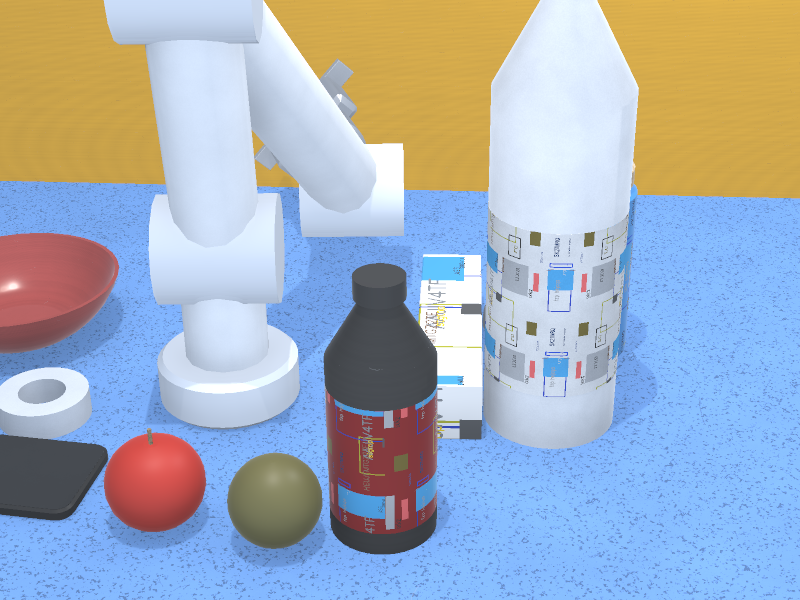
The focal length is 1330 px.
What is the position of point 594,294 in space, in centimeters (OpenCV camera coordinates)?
(12.0, -0.3, 82.2)

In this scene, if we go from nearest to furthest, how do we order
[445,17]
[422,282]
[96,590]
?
[96,590] < [422,282] < [445,17]

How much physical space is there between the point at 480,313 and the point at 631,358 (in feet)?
0.391

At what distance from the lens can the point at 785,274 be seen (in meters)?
1.087

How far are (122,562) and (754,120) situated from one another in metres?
0.846

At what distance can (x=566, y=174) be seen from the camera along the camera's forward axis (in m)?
0.779

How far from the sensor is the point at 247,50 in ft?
2.583

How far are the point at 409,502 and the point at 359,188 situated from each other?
1.005 feet

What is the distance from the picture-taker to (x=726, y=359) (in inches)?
38.13

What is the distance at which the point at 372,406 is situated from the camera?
728mm

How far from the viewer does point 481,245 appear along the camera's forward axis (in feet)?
3.739

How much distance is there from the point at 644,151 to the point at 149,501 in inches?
30.48

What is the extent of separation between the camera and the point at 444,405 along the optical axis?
0.868 m

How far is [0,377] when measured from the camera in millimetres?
955

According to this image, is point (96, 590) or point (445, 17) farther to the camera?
point (445, 17)

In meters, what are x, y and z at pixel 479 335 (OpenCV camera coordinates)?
(0.055, 0.024, 0.917)

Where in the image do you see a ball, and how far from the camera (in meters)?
(274,500), 0.750 meters

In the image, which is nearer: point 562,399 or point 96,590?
point 96,590
